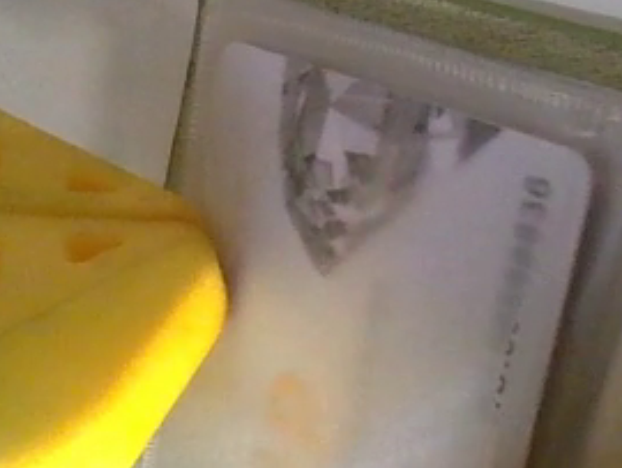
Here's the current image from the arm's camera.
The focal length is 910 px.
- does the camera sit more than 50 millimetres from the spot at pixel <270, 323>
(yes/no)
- yes
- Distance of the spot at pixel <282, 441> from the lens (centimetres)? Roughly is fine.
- In camera coordinates, the spot at pixel <282, 441> has a depth of 11 centimetres.
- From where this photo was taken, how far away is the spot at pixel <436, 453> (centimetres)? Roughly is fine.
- From where the picture was taken, the spot at pixel <436, 453> is about 10 centimetres away.
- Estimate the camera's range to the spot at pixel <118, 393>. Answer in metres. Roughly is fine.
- In camera coordinates, the spot at pixel <118, 393> has a depth of 0.10 metres.
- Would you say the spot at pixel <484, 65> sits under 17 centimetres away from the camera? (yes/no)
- yes
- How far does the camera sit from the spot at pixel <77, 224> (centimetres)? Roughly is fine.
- The depth of the spot at pixel <77, 224> is 10 centimetres.
